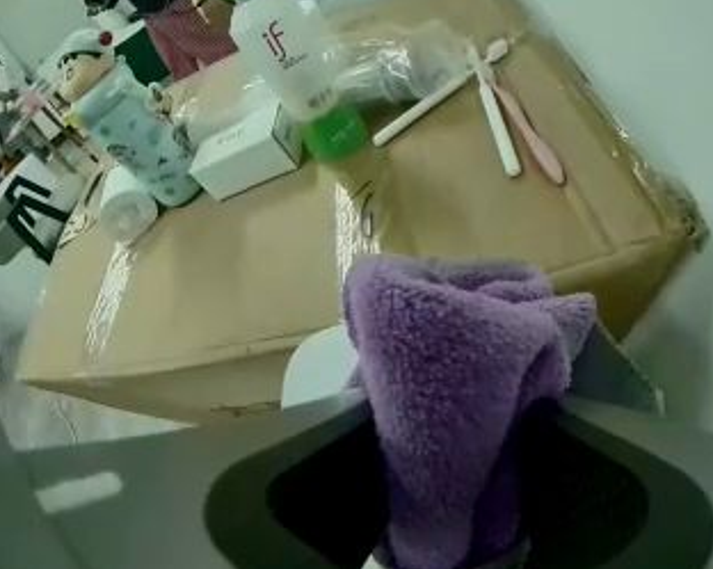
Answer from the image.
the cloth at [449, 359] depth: 7.3 cm
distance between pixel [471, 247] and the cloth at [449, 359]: 18.1 cm
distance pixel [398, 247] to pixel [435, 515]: 20.8 cm
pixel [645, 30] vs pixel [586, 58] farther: pixel [586, 58]
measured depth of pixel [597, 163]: 21.0 cm
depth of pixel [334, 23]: 51.2 cm
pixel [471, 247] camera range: 23.8 cm
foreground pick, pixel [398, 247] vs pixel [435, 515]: pixel [435, 515]
